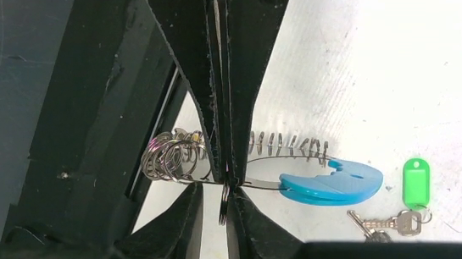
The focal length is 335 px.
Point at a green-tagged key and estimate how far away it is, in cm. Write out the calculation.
Position in the image: (413, 181)
Opposite edges: (416, 157), (416, 209)
Size in pixels = 209 - 157 = 52 px
Physical size ≈ 4.9 cm
Depth = focal length * physical size / size in pixels = 335 * 4.9 / 52 = 31.6 cm
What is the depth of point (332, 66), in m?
0.32
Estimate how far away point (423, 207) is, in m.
0.31
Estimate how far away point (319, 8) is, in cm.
31.4
